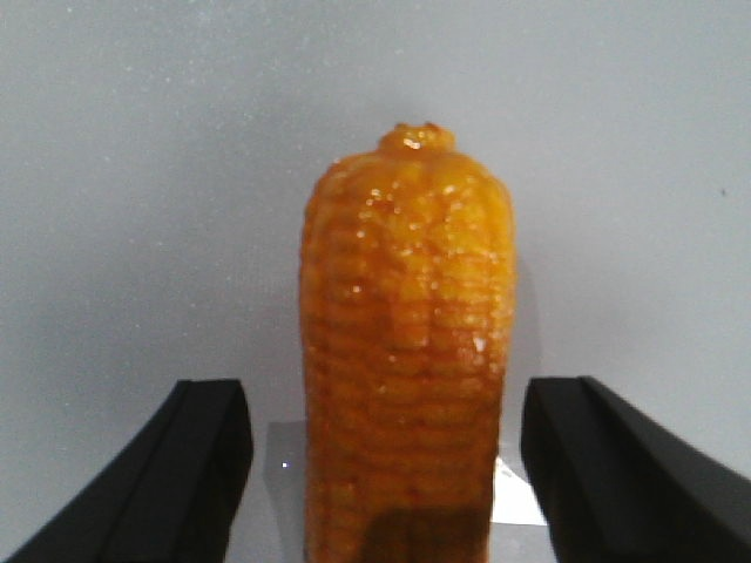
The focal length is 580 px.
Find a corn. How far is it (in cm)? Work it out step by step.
Location: (407, 275)
Endpoints: (303, 343), (508, 343)
Size in the image = 508 - 303 = 205 px
Physical size ≈ 3.8 cm
Depth = focal length × physical size / size in the image = 580 × 3.8 / 205 = 10.8 cm
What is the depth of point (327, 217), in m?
0.106
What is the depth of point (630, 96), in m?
0.141
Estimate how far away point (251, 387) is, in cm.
14.8
